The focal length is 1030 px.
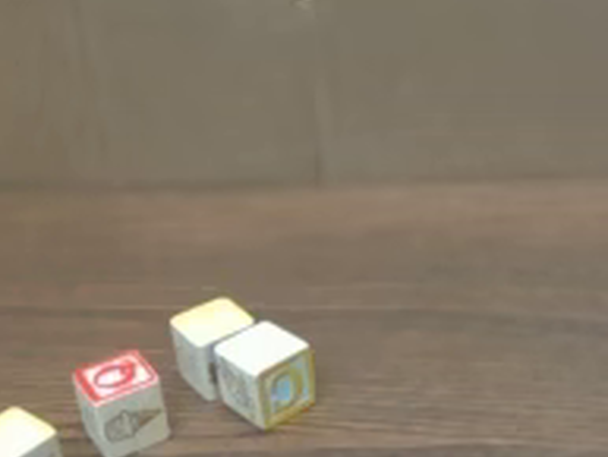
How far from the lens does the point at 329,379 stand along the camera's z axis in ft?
1.519

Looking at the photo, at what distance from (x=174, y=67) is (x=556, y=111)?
233 millimetres

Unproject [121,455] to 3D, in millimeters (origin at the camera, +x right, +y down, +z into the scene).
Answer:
(-78, 95, 425)

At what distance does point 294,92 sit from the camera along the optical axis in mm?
633

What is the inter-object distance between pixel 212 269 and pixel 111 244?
0.267ft

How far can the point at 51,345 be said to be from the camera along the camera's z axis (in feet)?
1.688

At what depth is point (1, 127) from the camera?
69.9 cm

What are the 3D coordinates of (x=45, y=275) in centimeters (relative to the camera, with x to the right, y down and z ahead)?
(-15.2, 2.8, 58.8)

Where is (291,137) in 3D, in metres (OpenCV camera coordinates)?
(-0.010, -0.058, 0.646)

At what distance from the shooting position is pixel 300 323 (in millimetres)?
508

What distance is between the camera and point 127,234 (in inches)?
24.61

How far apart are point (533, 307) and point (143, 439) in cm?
19.8

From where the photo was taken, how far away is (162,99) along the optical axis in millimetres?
658

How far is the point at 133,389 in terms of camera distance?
0.418 metres

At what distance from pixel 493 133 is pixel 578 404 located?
22.4cm

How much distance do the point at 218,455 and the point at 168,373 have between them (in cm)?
7.2

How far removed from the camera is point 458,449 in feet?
1.347

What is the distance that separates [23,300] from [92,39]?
0.187 m
